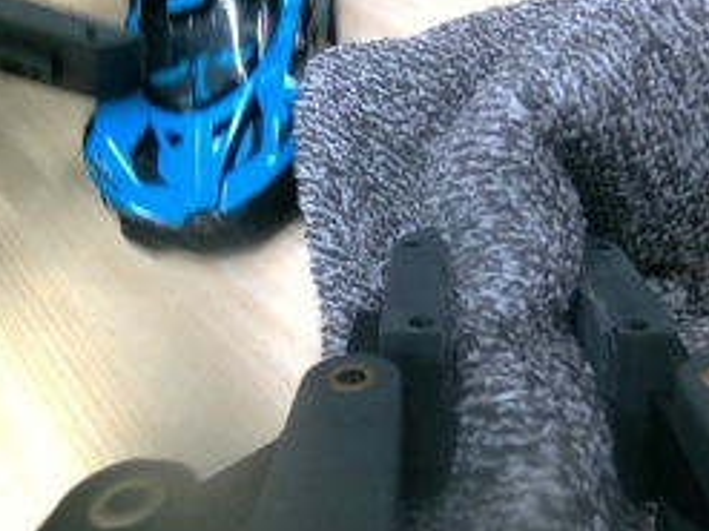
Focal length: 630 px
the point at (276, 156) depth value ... 15.7cm
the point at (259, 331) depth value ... 15.8cm
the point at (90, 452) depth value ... 15.8cm
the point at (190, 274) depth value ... 17.4cm
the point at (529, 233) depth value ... 7.6cm
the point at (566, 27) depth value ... 8.3cm
